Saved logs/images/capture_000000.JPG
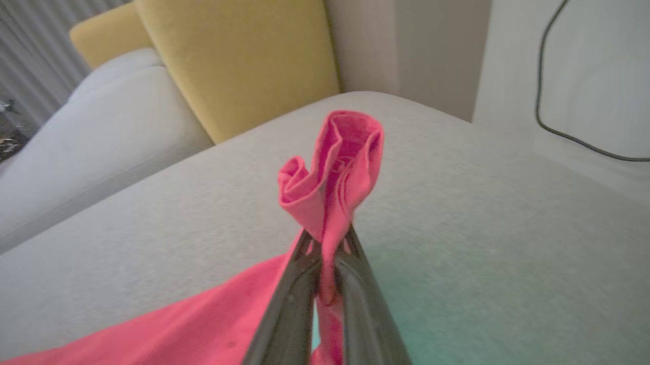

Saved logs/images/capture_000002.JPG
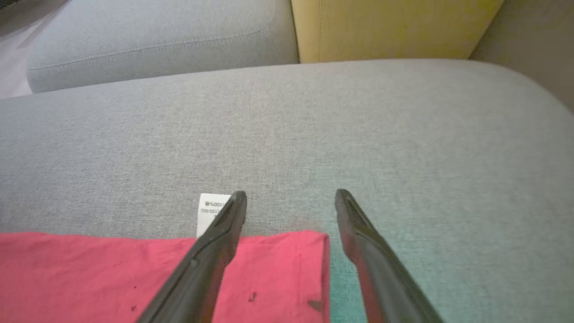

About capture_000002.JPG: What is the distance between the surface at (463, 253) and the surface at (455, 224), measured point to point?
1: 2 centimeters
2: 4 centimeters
1
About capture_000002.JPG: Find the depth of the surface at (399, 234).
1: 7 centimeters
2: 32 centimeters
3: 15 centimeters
3
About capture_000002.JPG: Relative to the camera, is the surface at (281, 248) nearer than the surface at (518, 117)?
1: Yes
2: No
1
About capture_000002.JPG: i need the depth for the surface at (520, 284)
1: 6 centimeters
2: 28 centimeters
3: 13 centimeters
3
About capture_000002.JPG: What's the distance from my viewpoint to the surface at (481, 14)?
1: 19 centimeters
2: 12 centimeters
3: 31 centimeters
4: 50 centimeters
3
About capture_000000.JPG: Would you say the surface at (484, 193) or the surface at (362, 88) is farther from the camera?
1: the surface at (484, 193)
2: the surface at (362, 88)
2
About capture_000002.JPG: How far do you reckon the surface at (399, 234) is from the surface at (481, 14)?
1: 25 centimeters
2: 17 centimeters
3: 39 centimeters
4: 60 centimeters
3
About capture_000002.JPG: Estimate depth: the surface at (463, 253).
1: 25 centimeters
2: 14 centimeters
2
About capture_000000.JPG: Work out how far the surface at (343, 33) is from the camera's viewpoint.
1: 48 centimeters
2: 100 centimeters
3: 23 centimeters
1
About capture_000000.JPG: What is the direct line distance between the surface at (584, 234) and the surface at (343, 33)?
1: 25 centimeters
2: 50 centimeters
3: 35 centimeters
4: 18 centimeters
2
